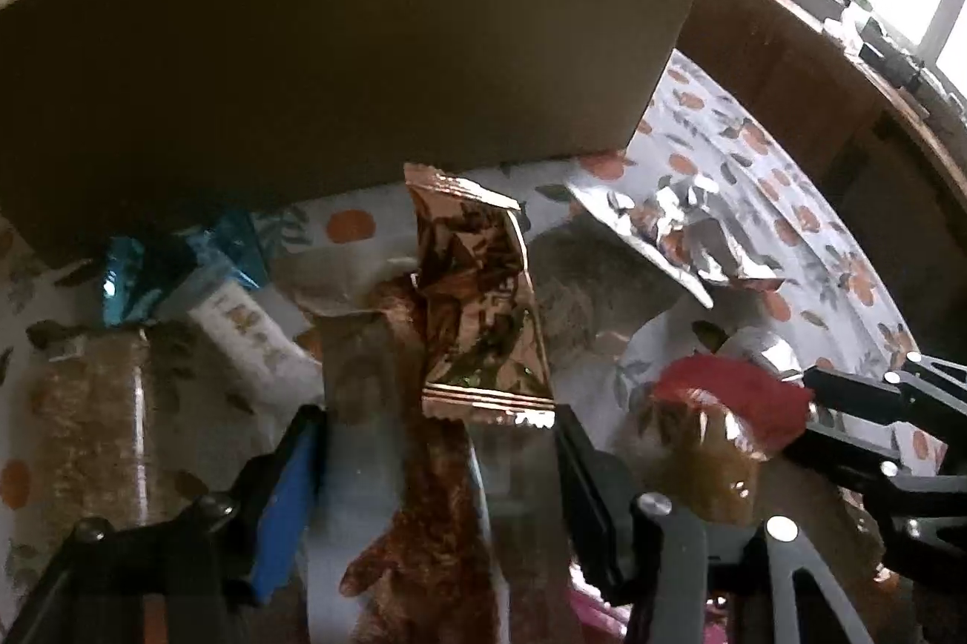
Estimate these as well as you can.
Reading the objects left to right like words in a sentence, does the blue packet @ (182, 266) come after or before the copper foil packet @ (478, 311)?
before

If a robot mixed up left and right and fetched what it thought was the right one of the blue packet @ (182, 266) and the copper foil packet @ (478, 311) in this image, which would it bring, the blue packet @ (182, 266) or the copper foil packet @ (478, 311)?
the blue packet

